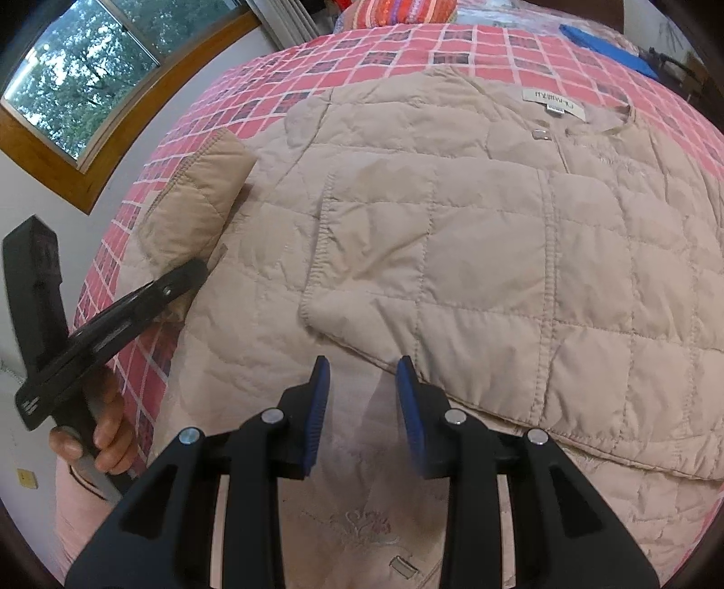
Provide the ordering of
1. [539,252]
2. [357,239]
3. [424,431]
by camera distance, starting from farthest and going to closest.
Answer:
[357,239] > [539,252] > [424,431]

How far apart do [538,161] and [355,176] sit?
11.3 cm

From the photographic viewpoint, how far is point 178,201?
0.528ft

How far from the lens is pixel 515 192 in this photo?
0.111m

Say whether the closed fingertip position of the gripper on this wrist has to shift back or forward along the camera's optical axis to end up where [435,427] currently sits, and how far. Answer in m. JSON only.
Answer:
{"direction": "back", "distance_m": 0.056}

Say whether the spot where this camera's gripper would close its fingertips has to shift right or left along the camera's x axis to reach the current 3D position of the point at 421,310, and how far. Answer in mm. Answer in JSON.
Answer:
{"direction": "right", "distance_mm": 24}

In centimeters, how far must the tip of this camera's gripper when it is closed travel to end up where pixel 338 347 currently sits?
1.8

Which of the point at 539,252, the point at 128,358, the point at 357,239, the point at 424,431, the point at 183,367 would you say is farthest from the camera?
the point at 128,358

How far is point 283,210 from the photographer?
7.26 inches

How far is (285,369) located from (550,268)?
0.140 metres

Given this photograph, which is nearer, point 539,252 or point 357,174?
point 539,252

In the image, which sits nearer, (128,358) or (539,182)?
(539,182)

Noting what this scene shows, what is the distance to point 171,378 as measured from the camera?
173 mm

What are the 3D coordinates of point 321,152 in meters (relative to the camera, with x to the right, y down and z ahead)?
(-0.031, -0.111, 0.189)

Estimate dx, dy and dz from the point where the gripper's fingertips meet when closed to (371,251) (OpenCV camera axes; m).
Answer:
(0.003, -0.058, 0.000)

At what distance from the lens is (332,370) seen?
5.20 inches

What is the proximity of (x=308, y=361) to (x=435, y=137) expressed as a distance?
0.157 meters

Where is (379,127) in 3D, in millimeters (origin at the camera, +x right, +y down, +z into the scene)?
(12, -121, 171)

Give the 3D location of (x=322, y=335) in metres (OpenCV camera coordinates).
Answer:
(-0.020, 0.020, 0.140)

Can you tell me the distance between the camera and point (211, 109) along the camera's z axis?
367 millimetres

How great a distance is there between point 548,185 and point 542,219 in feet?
0.078

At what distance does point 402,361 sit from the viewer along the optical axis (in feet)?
0.360

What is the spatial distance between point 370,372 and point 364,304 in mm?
32

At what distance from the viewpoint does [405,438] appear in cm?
10.9

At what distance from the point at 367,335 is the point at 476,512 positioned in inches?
3.49

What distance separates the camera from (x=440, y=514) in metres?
0.090

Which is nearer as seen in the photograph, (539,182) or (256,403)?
(539,182)
